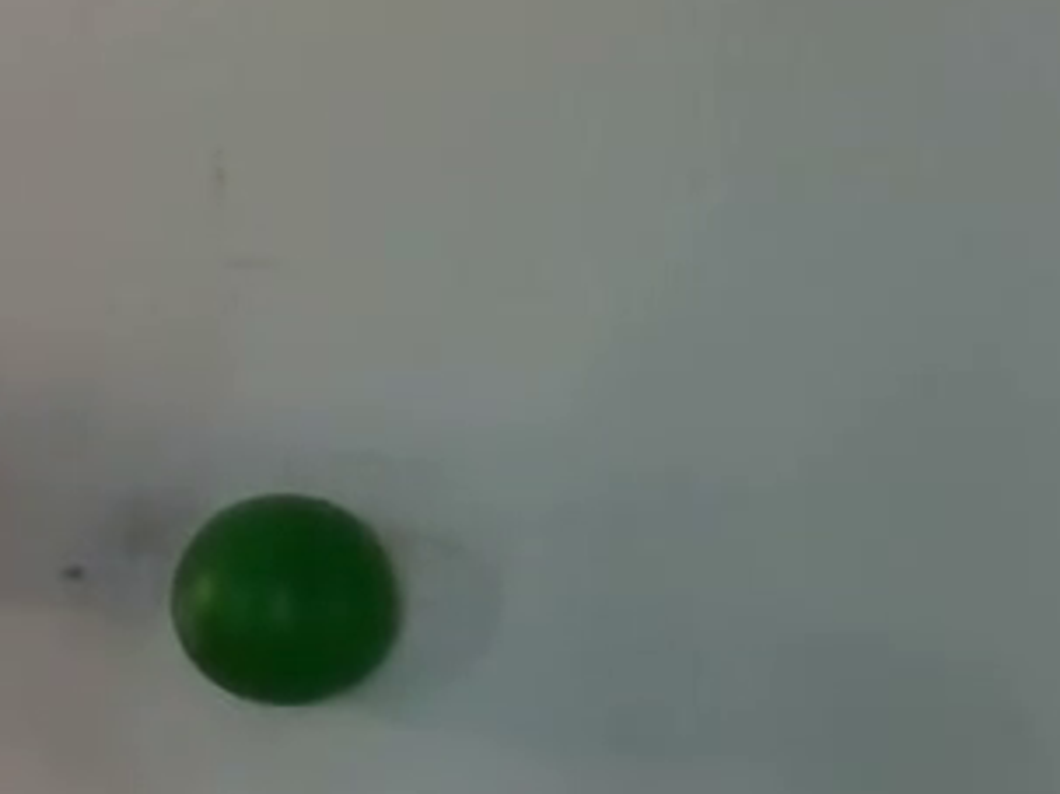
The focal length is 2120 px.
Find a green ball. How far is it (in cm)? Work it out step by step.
Pixel: (281, 589)
Edges: (173, 601), (404, 601)
Size in pixels = 404 − 173 = 231 px
Physical size ≈ 4.4 cm
Depth = focal length × physical size / size in pixels = 2120 × 4.4 / 231 = 40.4 cm
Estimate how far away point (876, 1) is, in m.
0.520
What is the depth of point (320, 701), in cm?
42.8
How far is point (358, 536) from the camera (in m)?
0.422
